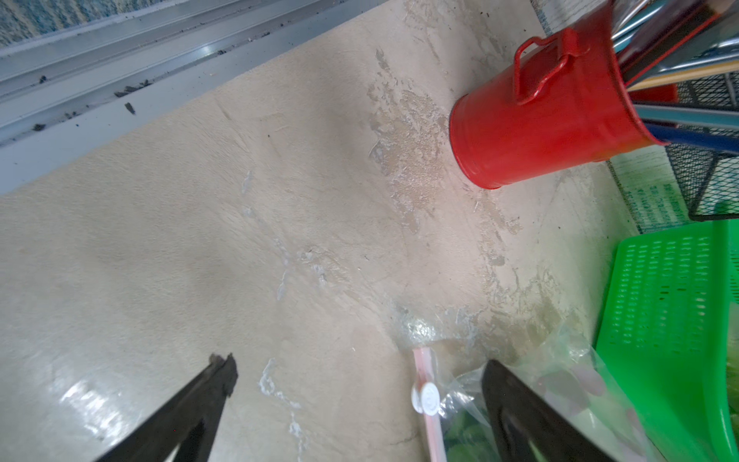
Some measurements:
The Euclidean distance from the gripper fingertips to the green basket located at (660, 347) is 338 millimetres.
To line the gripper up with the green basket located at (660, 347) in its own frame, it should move 294 millimetres to the right and 125 millimetres down.
